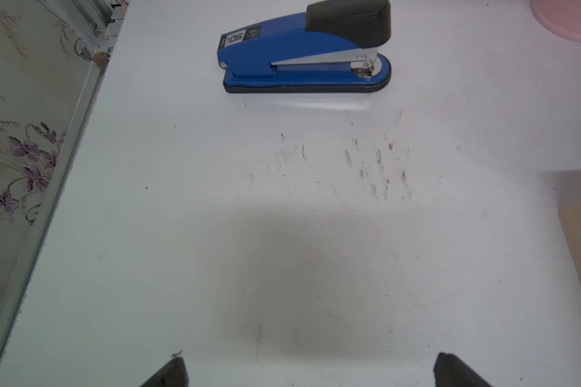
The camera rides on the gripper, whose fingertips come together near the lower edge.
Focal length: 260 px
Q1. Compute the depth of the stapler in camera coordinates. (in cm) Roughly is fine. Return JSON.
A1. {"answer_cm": 21}

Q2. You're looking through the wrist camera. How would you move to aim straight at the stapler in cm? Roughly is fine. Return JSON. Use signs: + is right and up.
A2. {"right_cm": 0, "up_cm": 11}

